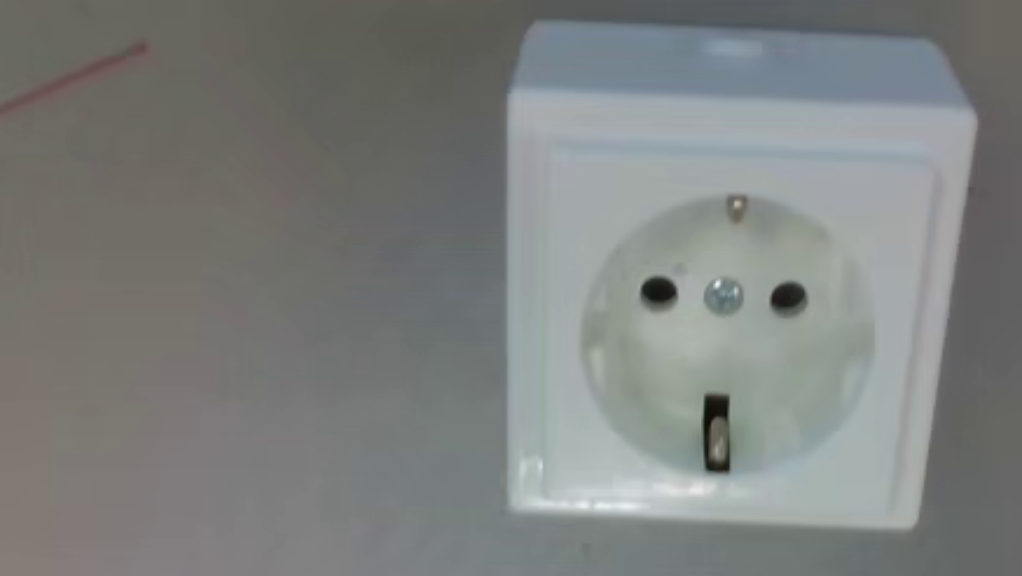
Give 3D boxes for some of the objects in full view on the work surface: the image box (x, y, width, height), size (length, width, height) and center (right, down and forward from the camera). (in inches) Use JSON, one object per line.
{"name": "white power socket", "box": [507, 23, 468, 506], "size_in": [2.4, 2.3, 2.1], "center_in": [1.2, -0.1, 8.3]}

